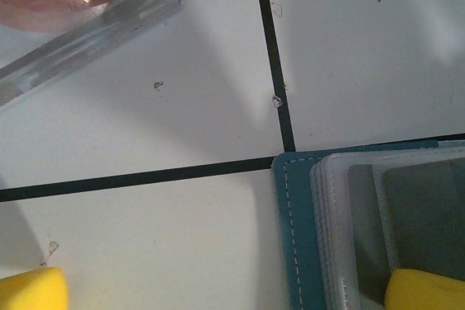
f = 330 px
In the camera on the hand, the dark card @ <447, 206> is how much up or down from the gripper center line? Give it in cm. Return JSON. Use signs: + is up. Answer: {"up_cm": 1.8}
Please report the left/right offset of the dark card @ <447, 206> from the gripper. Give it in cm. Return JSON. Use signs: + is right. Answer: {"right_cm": 6.6}
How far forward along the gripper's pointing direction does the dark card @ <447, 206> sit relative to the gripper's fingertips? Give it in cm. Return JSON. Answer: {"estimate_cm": 1.3}
